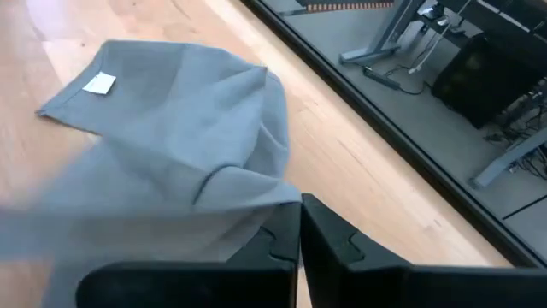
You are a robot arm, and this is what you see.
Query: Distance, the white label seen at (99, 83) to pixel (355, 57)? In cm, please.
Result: 213.0 centimeters.
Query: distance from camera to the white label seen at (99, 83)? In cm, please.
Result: 30.1 centimeters.
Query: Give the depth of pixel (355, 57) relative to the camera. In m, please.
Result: 2.149 meters.
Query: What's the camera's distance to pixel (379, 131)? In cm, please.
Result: 36.7 centimeters.
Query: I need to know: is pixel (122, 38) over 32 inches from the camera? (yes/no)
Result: No.
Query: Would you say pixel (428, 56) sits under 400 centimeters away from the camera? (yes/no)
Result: Yes.
